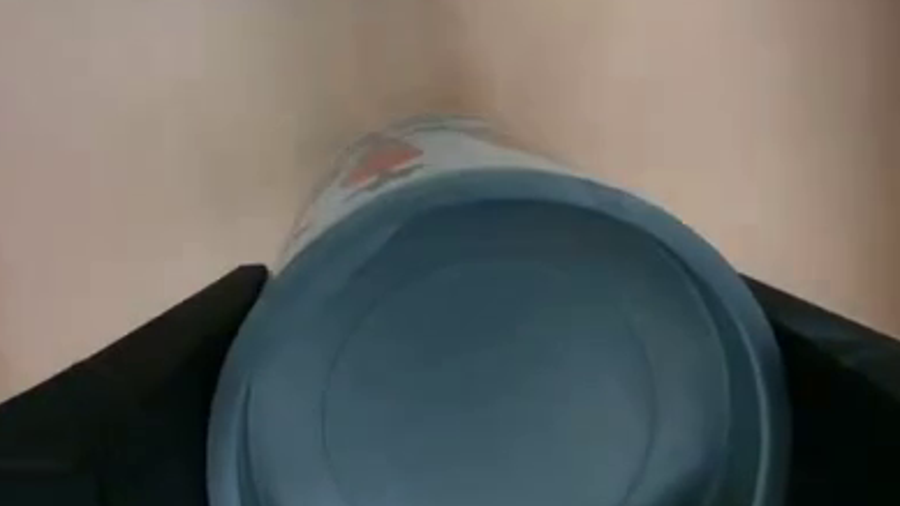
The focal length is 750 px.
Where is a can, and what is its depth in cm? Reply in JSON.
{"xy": [503, 410], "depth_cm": 8.5}
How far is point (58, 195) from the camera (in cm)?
18.3
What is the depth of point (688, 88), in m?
0.201
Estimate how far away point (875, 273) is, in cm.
21.8
